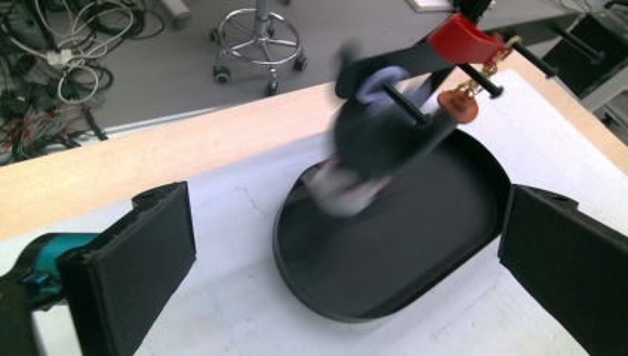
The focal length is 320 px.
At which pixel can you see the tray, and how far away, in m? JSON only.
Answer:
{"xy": [415, 245], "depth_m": 0.337}

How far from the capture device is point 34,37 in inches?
41.31

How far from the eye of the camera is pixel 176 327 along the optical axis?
0.822 ft

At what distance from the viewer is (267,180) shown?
33.6 centimetres

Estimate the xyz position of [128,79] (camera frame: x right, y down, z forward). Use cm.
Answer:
(-65.5, -34.8, 112.5)

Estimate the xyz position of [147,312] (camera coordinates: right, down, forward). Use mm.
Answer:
(-36, 29, 69)

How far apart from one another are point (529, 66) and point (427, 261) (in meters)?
0.502

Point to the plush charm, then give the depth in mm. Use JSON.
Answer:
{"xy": [363, 149], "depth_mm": 243}

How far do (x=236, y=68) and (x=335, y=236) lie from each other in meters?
1.123

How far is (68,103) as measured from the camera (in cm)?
101.0

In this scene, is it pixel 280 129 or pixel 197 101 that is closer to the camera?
pixel 280 129

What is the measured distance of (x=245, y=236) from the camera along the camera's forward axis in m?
0.300

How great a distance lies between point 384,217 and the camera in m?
0.346

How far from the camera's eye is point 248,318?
10.46 inches

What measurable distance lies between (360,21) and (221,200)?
1.582 metres

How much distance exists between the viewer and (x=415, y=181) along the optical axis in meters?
0.380

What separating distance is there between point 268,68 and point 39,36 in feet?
2.524

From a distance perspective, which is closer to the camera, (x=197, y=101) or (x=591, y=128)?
(x=591, y=128)

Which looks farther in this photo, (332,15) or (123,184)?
(332,15)
